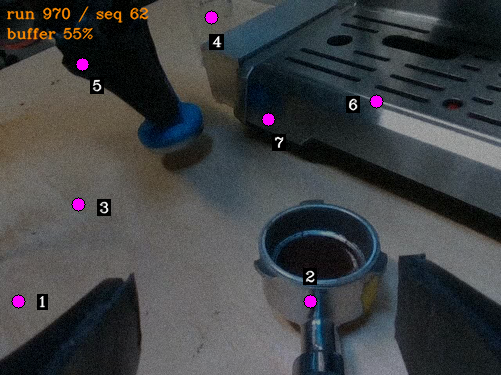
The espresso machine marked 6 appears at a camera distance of 29.1 cm.
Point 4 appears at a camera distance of 45.9 cm.
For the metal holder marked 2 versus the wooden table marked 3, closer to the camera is the metal holder.
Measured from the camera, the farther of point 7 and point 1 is point 7.
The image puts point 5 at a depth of 26.6 cm.
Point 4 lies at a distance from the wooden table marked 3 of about 22.4 cm.
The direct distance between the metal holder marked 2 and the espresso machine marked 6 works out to 13.6 cm.
